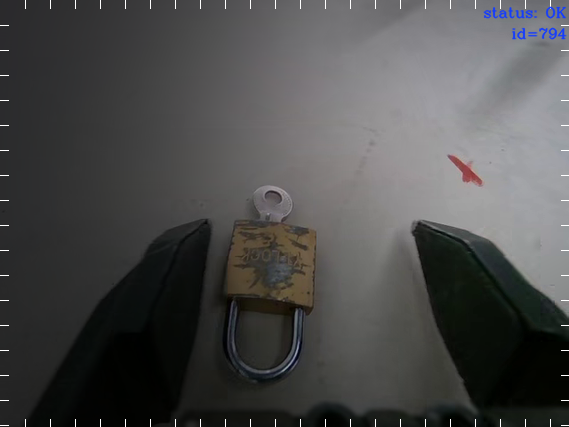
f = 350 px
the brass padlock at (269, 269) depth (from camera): 3.5 inches
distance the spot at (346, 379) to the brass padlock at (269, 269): 1.3 inches
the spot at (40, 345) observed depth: 3.2 inches
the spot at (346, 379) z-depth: 3.4 inches
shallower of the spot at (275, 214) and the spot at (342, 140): The spot at (275, 214)
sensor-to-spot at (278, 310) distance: 3.6 inches
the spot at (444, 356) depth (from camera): 3.6 inches
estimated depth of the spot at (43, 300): 3.4 inches
